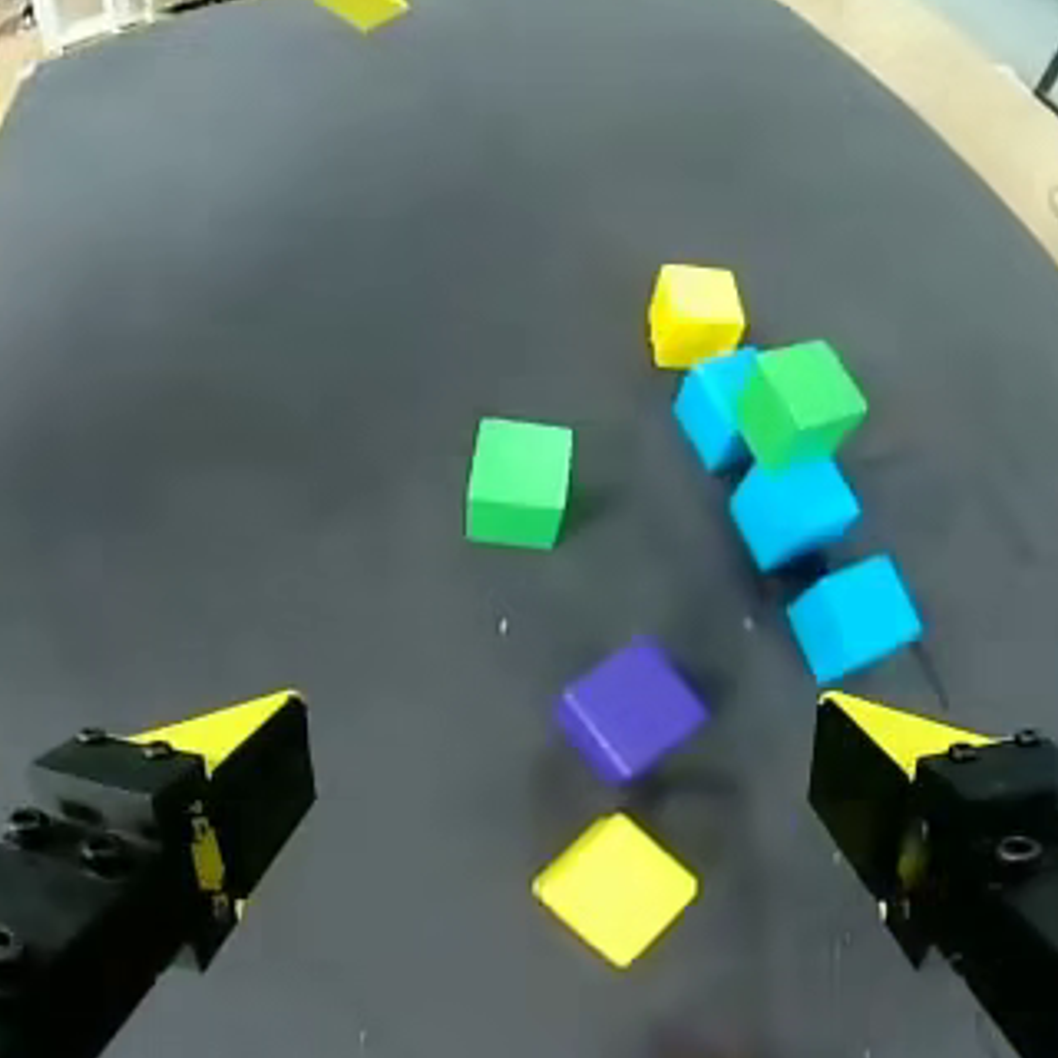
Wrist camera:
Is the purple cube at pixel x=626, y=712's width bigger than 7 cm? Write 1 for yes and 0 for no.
0
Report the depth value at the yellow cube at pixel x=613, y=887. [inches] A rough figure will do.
The yellow cube at pixel x=613, y=887 sits about 6 in away.
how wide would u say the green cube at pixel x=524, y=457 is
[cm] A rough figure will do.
That'd be about 3 cm.
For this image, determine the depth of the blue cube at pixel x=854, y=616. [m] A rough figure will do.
The depth is 0.21 m.
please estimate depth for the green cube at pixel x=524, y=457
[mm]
Estimated at 216 mm.
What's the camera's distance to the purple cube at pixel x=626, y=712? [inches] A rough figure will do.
That's 7 in.
